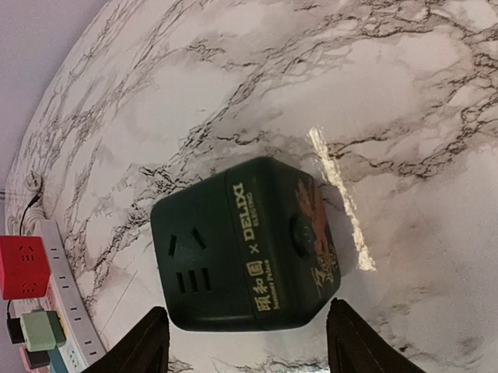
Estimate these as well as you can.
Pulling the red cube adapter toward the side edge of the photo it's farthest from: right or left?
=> Right
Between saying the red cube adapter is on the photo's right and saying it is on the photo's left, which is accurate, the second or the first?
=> The second
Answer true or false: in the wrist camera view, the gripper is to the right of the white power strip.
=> True
